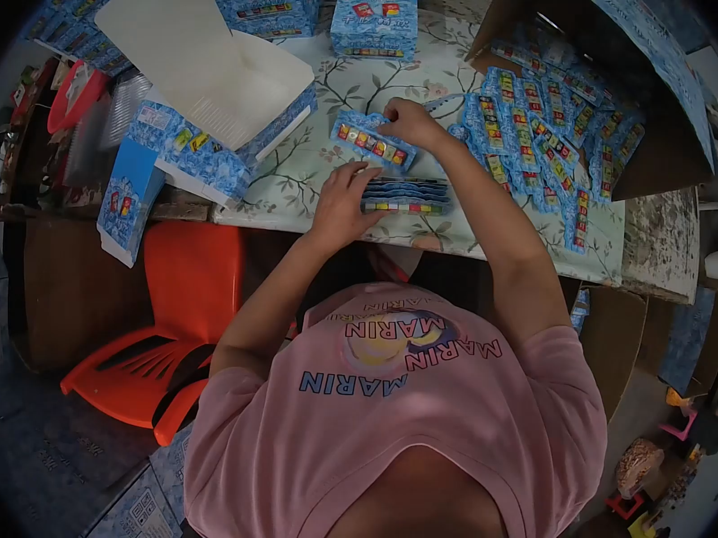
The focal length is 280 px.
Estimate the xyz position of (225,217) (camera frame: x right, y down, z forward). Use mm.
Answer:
(-239, -93, 450)

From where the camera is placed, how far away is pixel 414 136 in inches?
13.59

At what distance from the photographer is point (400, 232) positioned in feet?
1.457

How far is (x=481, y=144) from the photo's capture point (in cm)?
41.0

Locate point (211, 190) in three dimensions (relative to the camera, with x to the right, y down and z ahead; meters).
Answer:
(-0.243, -0.132, 0.398)

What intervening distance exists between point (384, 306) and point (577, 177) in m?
0.493

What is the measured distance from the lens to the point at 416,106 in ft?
1.147

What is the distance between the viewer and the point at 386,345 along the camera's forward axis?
0.260 metres

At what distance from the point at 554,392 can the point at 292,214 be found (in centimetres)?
43.8

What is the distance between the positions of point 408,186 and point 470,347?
0.803 ft

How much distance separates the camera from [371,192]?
38.5 centimetres

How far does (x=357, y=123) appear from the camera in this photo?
41.2cm

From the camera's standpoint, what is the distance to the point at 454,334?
249 millimetres

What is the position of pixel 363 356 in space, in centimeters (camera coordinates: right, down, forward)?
(0.4, 8.0, 24.7)

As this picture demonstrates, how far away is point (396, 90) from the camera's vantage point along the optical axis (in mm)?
433

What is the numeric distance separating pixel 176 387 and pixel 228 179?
0.393 meters

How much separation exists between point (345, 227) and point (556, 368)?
0.986 ft

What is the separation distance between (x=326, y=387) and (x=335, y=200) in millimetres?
244
